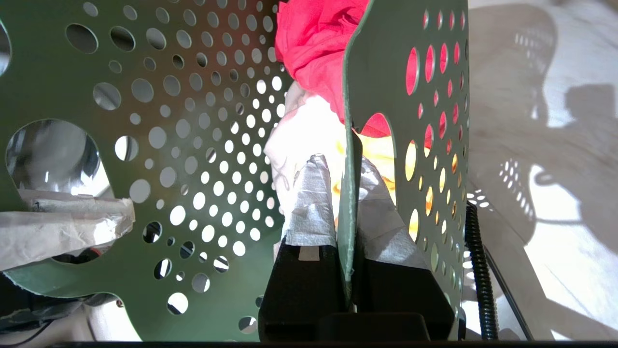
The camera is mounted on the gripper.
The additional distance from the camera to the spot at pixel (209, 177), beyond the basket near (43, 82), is 0.108 metres.
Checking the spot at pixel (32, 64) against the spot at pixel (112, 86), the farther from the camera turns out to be the spot at pixel (112, 86).
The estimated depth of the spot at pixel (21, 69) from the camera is 0.163 metres.
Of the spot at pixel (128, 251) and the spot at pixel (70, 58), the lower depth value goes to the spot at pixel (70, 58).
